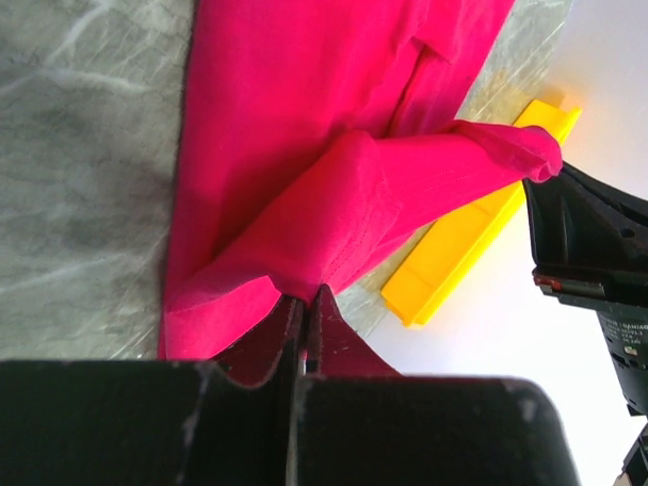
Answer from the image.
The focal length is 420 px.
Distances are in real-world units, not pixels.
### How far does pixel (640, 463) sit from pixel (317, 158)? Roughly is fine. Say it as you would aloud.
thirty-three centimetres

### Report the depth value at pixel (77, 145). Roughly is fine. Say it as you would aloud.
twelve centimetres

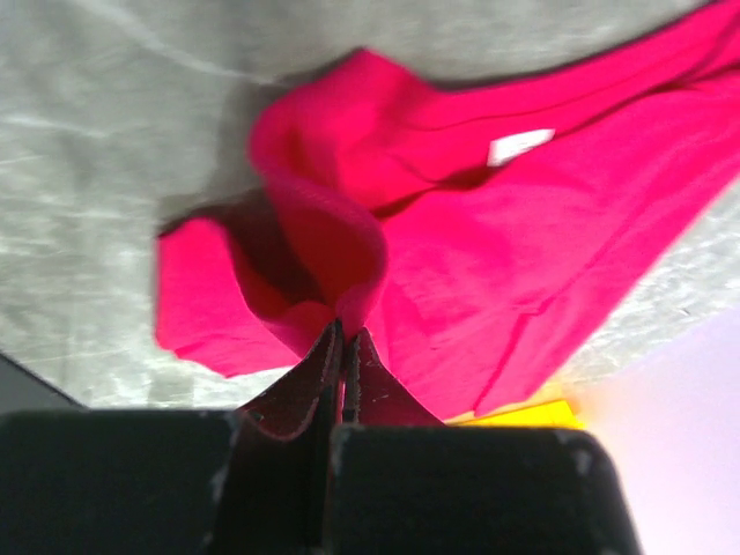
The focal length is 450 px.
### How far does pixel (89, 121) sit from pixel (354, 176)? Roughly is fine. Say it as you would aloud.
nine centimetres

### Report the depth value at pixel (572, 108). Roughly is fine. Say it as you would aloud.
eighteen centimetres

